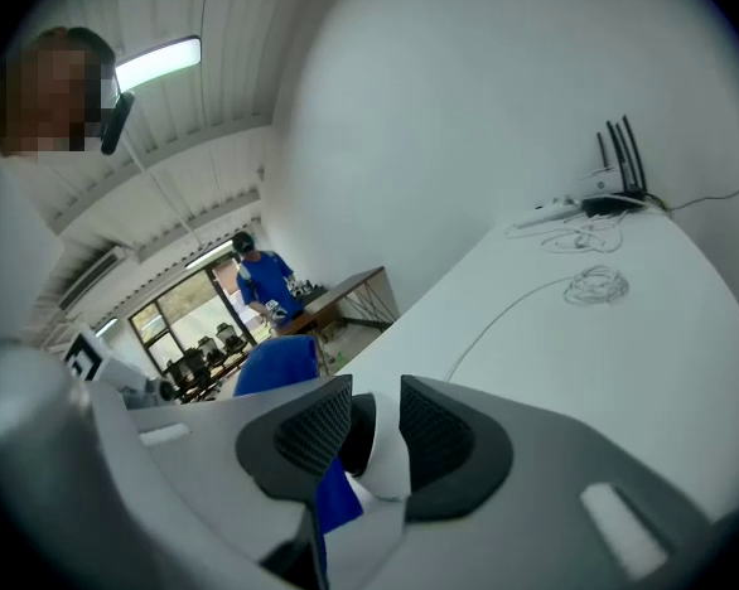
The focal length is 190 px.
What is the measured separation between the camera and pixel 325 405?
3.38 inches

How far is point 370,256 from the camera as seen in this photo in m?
1.576

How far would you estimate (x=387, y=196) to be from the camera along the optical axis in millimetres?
1096

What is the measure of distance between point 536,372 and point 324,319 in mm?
2820

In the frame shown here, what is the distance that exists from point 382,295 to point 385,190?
0.936m

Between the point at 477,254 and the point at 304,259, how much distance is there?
2588mm

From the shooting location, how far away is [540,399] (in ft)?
0.442

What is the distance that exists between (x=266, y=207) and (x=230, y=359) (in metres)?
3.592

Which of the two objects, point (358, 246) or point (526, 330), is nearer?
point (526, 330)

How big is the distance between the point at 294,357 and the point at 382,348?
0.986 feet

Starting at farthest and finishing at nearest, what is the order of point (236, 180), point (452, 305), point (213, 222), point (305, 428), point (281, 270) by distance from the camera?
point (213, 222) → point (236, 180) → point (281, 270) → point (452, 305) → point (305, 428)

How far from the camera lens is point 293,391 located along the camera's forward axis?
0.278ft

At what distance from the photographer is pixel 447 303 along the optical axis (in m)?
0.414

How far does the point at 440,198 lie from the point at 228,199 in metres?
3.580

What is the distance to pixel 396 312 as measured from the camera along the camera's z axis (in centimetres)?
173.3

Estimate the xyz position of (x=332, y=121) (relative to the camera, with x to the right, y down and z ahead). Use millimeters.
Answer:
(-273, -1184, 1016)

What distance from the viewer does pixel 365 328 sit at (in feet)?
7.971

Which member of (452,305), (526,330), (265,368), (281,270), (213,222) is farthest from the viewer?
(213,222)

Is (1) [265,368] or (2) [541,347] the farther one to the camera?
(2) [541,347]

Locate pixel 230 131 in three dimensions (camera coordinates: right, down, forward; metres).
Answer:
(-1.444, -1.622, 1.309)

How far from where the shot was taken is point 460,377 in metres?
0.223

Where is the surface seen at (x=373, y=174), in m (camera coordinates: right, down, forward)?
(0.021, -0.756, 1.070)

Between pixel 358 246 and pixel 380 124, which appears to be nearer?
pixel 380 124
